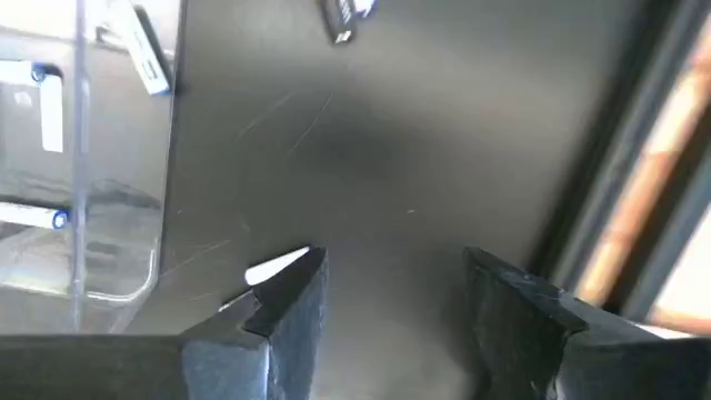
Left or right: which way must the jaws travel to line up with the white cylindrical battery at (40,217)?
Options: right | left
left

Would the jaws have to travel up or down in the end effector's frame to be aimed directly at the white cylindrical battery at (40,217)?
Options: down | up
down

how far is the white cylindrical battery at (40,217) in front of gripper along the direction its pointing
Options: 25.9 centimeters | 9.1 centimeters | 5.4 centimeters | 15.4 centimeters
9.1 centimeters

